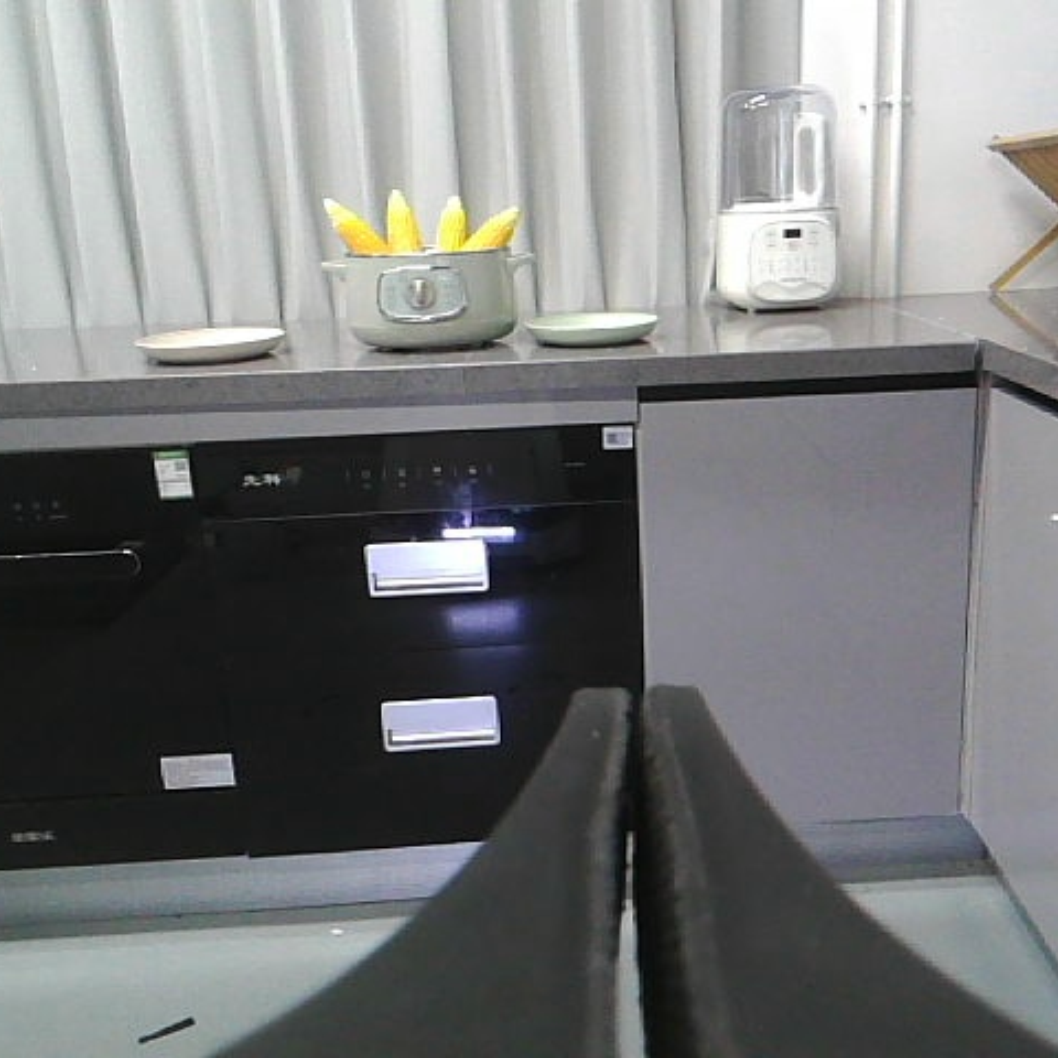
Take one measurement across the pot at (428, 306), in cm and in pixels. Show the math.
Real size ≈ 12.7 cm
Endpoints: (427, 252), (430, 346)
Size in the image = sqrt((430 - 427)^2 + (346 - 252)^2) = 94 px
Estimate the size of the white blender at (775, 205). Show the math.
Real size ≈ 36.2 cm
Endpoints: (775, 89), (775, 307)
Size in the image = 307 - 89 = 218 px
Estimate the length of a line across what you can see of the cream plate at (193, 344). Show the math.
Real size ≈ 18.7 cm
Endpoints: (137, 344), (276, 344)
Size in the image = 276 - 137 = 139 px
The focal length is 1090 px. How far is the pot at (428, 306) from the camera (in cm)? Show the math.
Distance from the camera = focal length * real size / size in the image = 1090 * 12.7 / 94 = 147.3 cm
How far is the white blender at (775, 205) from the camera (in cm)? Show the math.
Distance from the camera = focal length * real size / size in the image = 1090 * 36.2 / 218 = 181.0 cm
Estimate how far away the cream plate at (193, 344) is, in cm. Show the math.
Distance from the camera = focal length * real size / size in the image = 1090 * 18.7 / 139 = 146.6 cm
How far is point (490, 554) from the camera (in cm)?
150.3
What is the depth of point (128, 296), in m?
2.00
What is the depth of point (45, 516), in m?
1.45
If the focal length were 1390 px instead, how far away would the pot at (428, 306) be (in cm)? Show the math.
Distance from the camera = focal length * real size / size in the image = 1390 * 12.7 / 94 = 187.8 cm
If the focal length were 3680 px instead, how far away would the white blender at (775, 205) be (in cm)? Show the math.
Distance from the camera = focal length * real size / size in the image = 3680 * 36.2 / 218 = 611.1 cm
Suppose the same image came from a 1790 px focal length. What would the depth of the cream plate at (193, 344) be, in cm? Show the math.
Distance from the camera = focal length * real size / size in the image = 1790 * 18.7 / 139 = 240.8 cm
